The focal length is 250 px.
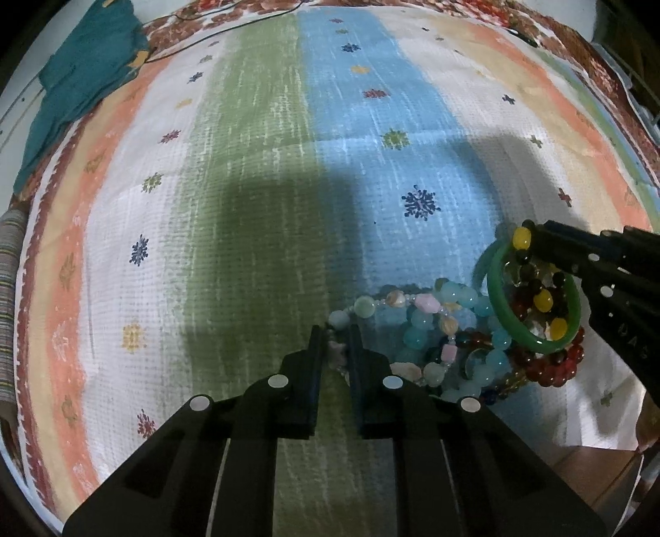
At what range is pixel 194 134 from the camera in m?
0.169

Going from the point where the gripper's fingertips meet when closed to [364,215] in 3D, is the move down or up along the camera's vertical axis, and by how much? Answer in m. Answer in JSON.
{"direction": "up", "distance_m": 0.067}

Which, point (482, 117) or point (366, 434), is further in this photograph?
point (482, 117)

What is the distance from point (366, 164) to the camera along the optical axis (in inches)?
5.97

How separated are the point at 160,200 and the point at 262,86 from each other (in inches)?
5.53

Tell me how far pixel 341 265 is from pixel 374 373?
0.064 m

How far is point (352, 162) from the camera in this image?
0.153 meters

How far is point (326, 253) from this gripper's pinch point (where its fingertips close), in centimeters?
4.6

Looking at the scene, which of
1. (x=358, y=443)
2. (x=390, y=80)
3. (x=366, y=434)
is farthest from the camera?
(x=390, y=80)

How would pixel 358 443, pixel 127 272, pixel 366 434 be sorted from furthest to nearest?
pixel 127 272 → pixel 358 443 → pixel 366 434

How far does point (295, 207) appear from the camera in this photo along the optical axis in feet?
0.475

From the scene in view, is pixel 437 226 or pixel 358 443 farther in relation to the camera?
pixel 437 226

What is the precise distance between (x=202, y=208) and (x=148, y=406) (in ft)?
0.431

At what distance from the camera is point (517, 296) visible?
11.8 centimetres

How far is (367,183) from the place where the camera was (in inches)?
5.81

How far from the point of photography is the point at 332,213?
143mm

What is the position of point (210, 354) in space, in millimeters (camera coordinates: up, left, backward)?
(-43, 65, -118)

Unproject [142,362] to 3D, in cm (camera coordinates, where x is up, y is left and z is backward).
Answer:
(-5.5, 11.7, -11.5)

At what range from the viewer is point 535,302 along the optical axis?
0.353 feet

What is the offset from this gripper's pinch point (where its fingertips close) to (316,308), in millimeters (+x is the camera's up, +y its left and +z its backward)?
(17, 9, 4)

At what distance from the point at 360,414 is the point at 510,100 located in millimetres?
305

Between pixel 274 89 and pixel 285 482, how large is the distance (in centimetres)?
28.9

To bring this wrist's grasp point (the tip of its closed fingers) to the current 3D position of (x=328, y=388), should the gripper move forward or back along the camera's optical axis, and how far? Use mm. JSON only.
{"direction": "back", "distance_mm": 18}

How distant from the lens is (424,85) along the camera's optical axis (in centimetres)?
17.7

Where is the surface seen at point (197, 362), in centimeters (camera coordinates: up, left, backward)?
(-4.9, 7.4, -11.6)

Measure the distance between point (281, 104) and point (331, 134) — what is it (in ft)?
0.200

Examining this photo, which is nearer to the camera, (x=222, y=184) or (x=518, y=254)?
(x=518, y=254)
